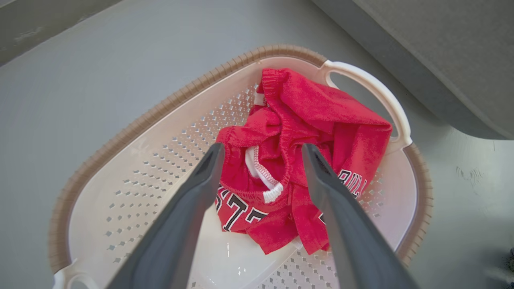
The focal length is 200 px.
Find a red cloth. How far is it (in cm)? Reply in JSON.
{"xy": [313, 114], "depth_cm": 16.6}
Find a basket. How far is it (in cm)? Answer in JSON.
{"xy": [122, 186], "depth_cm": 18.5}
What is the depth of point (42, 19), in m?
0.298
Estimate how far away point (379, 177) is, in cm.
20.0
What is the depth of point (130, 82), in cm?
30.9
